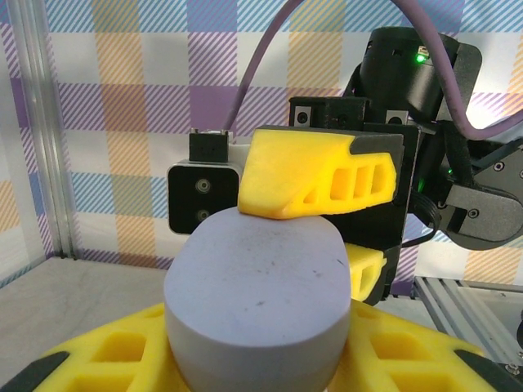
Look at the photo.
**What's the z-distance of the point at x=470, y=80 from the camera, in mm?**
Roughly 200 millimeters.

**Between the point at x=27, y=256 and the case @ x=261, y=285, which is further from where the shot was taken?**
Farther: the point at x=27, y=256

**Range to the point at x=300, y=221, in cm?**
Around 8.6 centimeters.

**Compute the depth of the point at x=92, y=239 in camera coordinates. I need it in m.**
About 0.709 meters.

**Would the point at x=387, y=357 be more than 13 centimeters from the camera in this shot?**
No.

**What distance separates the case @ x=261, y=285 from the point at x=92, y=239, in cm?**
Around 74.9 centimeters, point to point.

